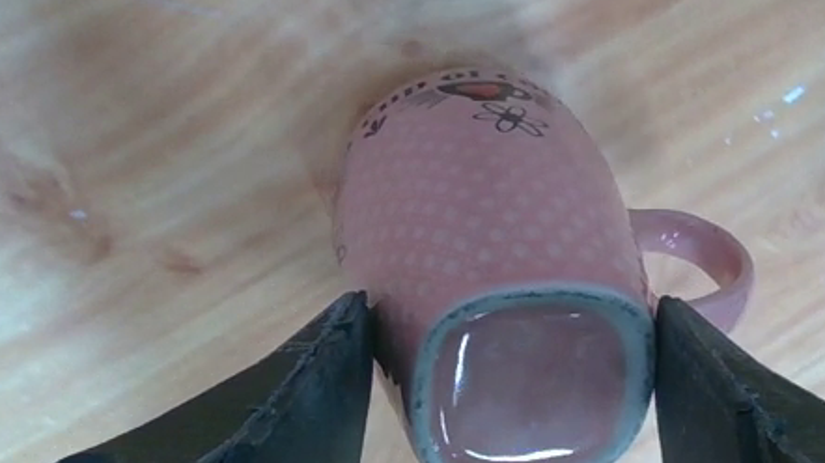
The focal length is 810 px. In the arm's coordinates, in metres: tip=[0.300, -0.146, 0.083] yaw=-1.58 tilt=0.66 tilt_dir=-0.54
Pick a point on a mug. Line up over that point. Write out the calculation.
Mug: at (491, 241)
Spot straight below the gripper: (512, 311)
Gap right in the image: about -0.005 m
Gap up in the image: about 0.015 m
Image right, in the arm's axes = (cos(yaw), sin(yaw)) = (cos(-1.58), sin(-1.58)) = (-0.009, -1.000)
Image up, in the arm's axes = (-sin(yaw), cos(yaw)) = (1.000, -0.009)
Move = gap right * image right + gap up * image up = -0.005 * (-0.009, -1.000) + 0.015 * (1.000, -0.009) = (0.015, 0.005) m
Target = tip + move = (0.300, -0.146) + (0.015, 0.005) = (0.315, -0.141) m
Distance to move = sqrt(0.015^2 + 0.005^2) = 0.016 m
Lined up to begin with (within 0.02 m)? 0.016 < 0.02, so yes
